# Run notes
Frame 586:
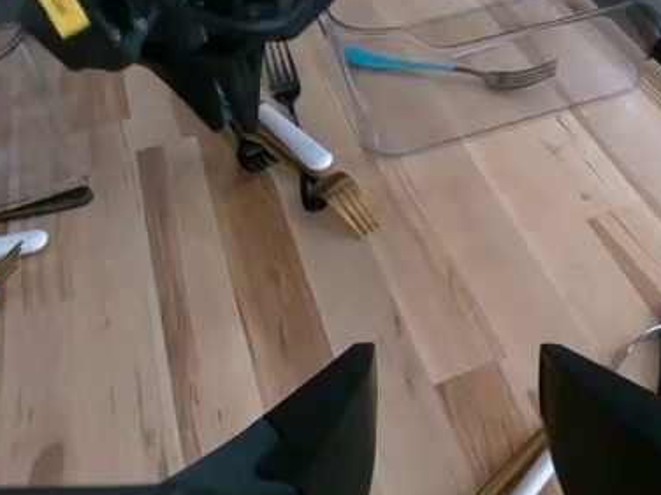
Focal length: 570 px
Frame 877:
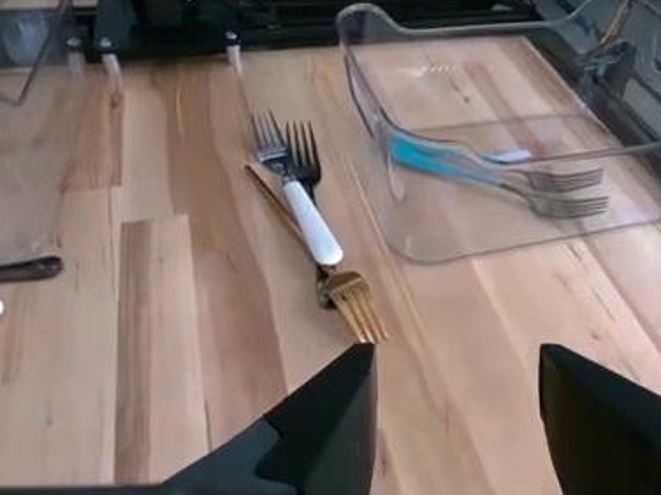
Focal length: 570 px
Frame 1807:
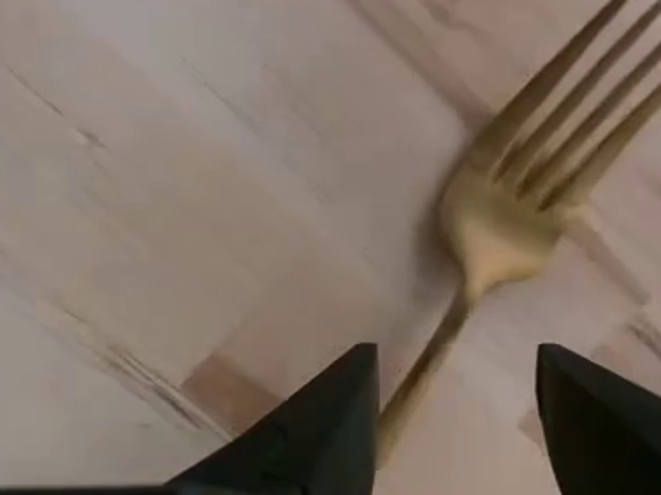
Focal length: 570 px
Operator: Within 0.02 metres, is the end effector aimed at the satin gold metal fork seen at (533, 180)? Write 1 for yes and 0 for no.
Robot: 0
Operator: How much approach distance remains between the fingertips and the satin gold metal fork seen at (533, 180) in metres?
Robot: 0.025 metres
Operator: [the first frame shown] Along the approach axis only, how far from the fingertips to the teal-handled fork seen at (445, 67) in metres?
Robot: 0.391 metres
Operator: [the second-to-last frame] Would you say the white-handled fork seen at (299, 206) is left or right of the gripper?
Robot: Left
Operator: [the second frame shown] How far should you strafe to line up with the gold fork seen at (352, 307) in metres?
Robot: Left: 0.047 metres
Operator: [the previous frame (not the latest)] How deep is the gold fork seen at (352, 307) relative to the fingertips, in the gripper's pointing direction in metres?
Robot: 0.219 metres
